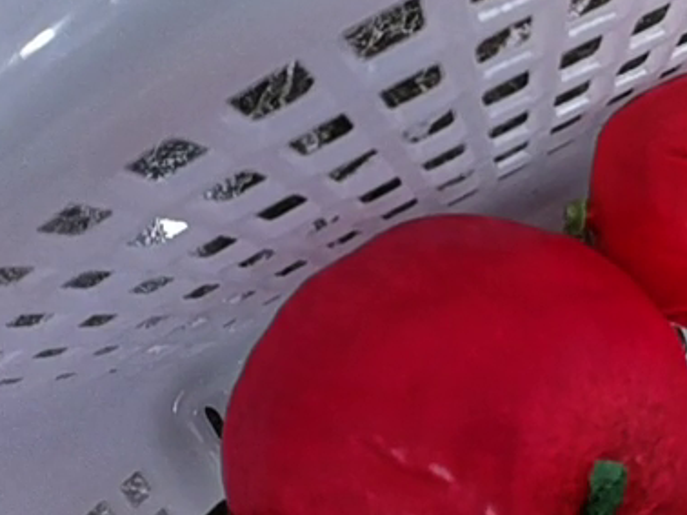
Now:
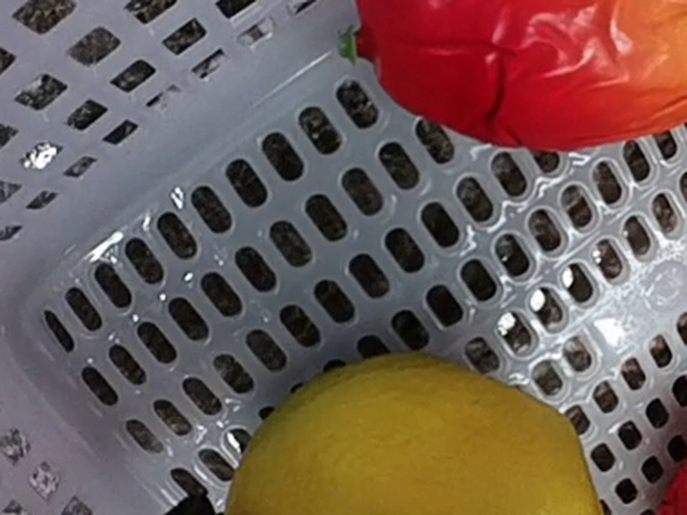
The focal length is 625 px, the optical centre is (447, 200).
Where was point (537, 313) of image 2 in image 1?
hidden
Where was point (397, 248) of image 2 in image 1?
hidden
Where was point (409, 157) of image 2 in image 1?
hidden
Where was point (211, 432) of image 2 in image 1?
out of view
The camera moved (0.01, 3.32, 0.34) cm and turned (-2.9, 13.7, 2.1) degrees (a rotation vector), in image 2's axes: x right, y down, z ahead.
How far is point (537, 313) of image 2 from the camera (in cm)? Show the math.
In image 1: hidden, so can't triangulate
Estimated depth: about 14.2 cm
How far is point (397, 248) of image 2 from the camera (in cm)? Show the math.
In image 1: hidden, so can't triangulate
Estimated depth: about 13.5 cm
